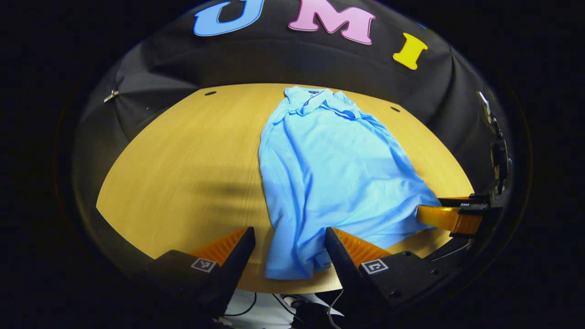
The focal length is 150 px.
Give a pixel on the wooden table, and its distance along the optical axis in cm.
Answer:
(183, 160), 20.2 cm

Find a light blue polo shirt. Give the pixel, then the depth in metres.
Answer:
[333,169], 0.208 metres

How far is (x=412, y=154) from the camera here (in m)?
0.27

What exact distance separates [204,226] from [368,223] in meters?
0.19

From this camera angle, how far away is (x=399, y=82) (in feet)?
1.51

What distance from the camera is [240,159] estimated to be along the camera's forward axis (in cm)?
21.3

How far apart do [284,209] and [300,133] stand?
0.17 meters

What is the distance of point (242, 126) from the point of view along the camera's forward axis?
0.927 feet

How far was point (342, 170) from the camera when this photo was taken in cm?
20.7

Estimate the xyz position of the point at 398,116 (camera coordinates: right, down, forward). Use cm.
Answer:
(44.6, -24.0, 45.4)

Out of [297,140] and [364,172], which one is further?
[297,140]

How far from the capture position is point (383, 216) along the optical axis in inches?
5.81

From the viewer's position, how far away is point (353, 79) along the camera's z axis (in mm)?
519

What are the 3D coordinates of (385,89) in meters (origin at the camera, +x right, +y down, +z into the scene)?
(0.484, -0.453, 0.532)

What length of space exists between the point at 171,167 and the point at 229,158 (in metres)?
0.12

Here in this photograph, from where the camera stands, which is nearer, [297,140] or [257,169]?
[257,169]

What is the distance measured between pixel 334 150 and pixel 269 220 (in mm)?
163

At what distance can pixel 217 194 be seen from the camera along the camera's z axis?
167mm

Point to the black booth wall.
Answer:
[151,73]
